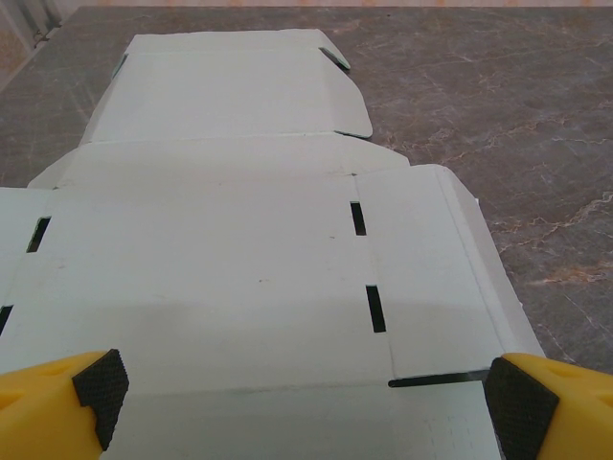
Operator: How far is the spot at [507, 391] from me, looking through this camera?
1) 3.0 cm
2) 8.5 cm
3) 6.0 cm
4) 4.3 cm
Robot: 2
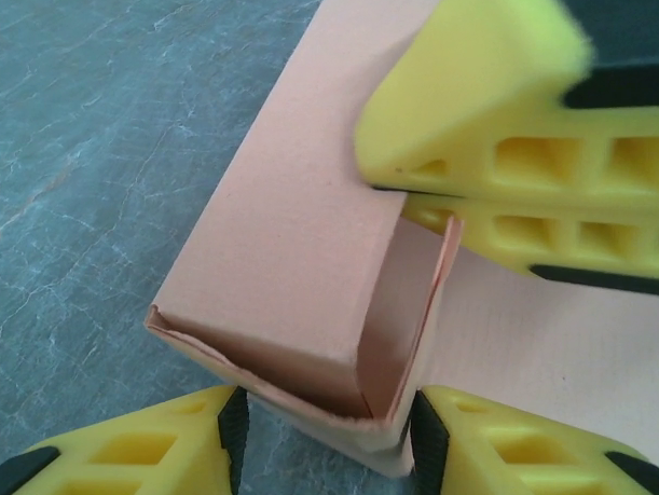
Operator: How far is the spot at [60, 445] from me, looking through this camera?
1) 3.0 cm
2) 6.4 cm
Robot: 2
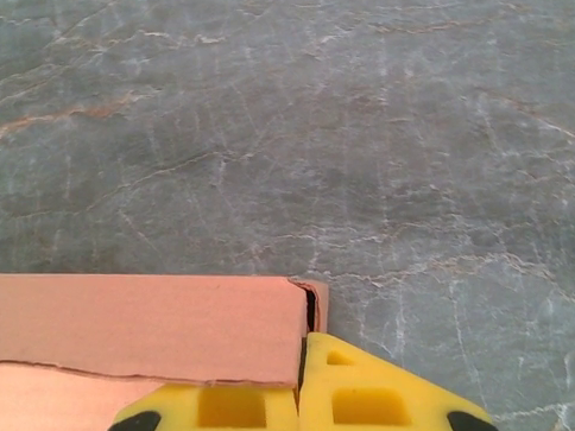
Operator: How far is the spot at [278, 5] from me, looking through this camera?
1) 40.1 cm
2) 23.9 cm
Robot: 2
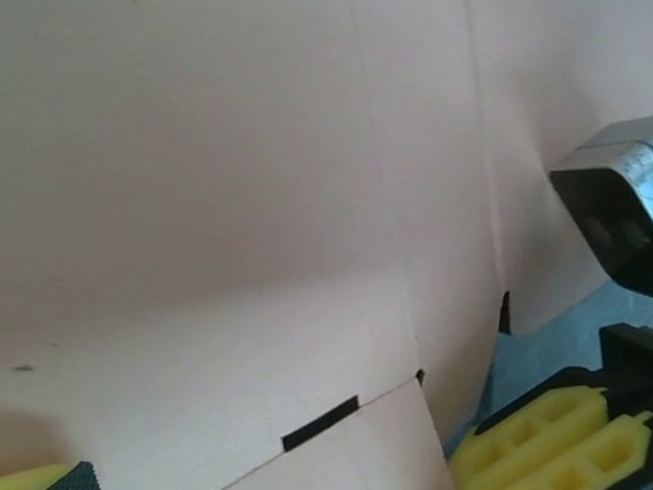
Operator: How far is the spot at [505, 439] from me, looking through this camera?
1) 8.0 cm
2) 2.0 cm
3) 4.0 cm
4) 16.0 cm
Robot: 4
